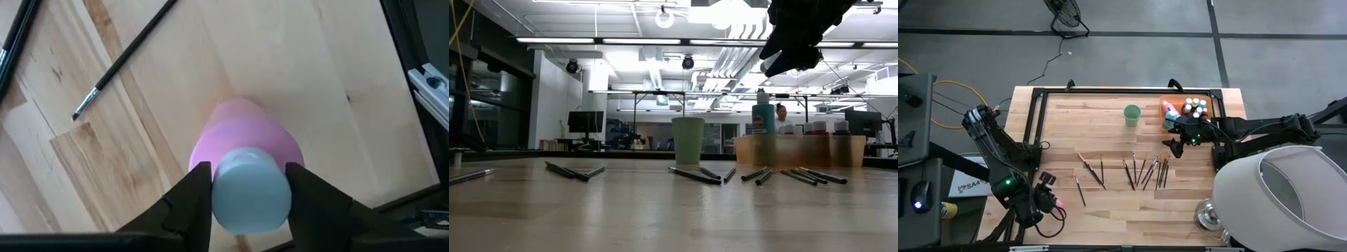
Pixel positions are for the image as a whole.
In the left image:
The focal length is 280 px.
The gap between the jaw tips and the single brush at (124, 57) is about 18.6 cm.
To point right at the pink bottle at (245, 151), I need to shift 0.1 cm to the left and 1.3 cm up.
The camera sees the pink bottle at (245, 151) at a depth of 10.3 cm.
